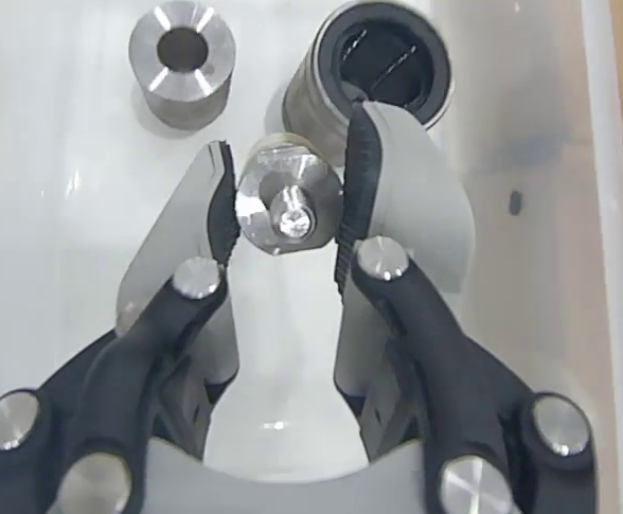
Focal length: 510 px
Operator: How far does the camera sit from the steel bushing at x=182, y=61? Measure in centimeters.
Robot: 17.1
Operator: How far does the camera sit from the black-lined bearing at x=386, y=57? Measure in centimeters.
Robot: 18.1
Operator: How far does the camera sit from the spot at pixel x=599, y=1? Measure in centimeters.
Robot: 14.9
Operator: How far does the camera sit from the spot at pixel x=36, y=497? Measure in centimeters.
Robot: 7.0
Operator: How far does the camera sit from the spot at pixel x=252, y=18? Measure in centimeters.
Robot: 22.4
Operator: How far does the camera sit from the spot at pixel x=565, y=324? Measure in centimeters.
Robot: 17.1
